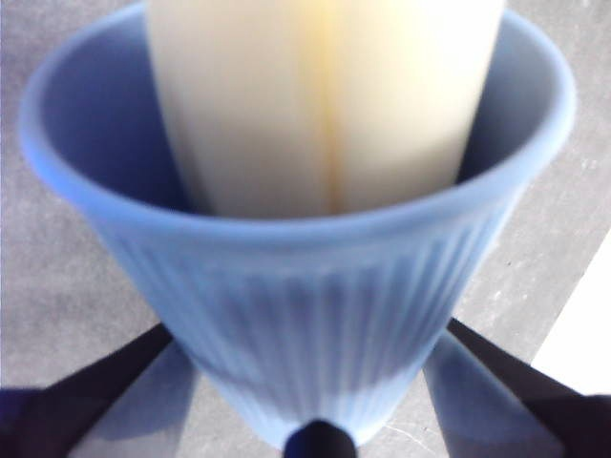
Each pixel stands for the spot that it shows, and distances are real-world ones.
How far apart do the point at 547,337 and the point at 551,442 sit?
70.6cm

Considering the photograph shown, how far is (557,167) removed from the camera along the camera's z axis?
0.401m

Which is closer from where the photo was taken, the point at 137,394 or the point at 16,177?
the point at 137,394

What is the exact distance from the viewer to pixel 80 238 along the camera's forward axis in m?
0.151

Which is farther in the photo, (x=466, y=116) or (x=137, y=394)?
(x=466, y=116)

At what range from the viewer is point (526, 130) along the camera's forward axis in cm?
8.1

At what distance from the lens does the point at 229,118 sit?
0.097 metres

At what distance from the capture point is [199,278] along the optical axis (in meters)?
0.062

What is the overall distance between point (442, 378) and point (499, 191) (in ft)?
0.169

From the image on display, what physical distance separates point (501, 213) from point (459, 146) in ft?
0.114

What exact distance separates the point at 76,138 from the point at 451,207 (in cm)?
6.6

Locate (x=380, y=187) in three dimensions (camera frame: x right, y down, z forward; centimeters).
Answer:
(1.5, -0.9, 9.8)

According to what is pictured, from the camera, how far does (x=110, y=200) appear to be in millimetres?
62

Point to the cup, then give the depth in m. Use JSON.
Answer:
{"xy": [315, 287], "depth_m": 0.063}

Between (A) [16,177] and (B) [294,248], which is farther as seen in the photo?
(A) [16,177]

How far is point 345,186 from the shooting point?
0.324 feet

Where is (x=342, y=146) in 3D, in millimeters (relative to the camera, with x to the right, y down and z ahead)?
(7, -19, 99)

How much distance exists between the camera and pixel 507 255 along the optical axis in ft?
1.404
